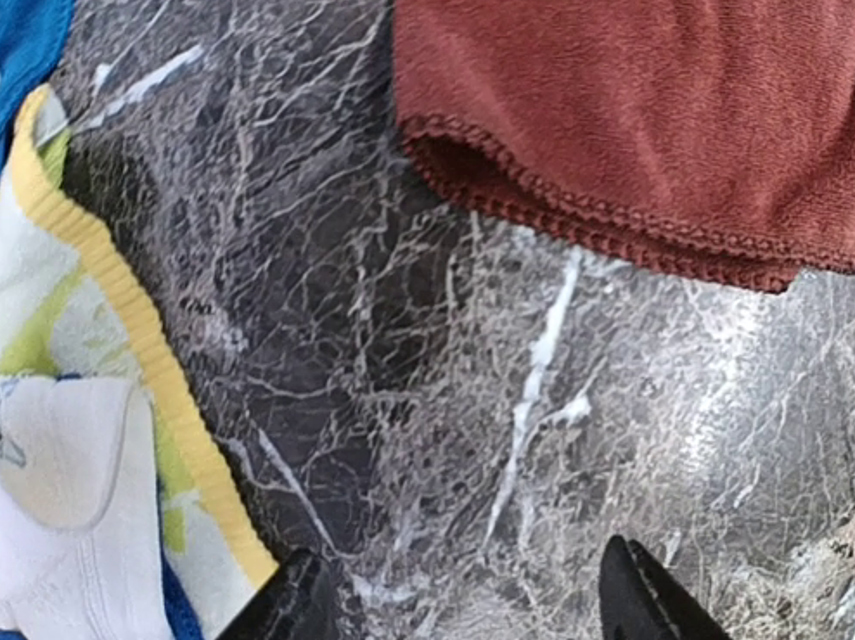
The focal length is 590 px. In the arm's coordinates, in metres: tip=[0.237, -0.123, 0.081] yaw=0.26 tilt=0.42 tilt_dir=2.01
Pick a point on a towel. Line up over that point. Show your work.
Towel: pixel (639, 32)
Where the gripper would land: (486, 448)
Gap right in the image ≈ 0.045 m
Gap up in the image ≈ 0.116 m
Image right, in the arm's axes = (cos(yaw), sin(yaw)) = (cos(0.26), sin(0.26)) = (0.966, 0.257)
Image up, in the arm's axes = (-sin(yaw), cos(yaw)) = (-0.257, 0.966)
Move = gap right × image right + gap up × image up = 0.045 × (0.966, 0.257) + 0.116 × (-0.257, 0.966) = (0.014, 0.124) m
New position = tip + move = (0.237, -0.123) + (0.014, 0.124) = (0.251, 0.001) m
Length of the move = √(0.014² + 0.124²) = 0.125 m
Already lined up (within 0.02 m)? 0.125 ≥ 0.02, so no
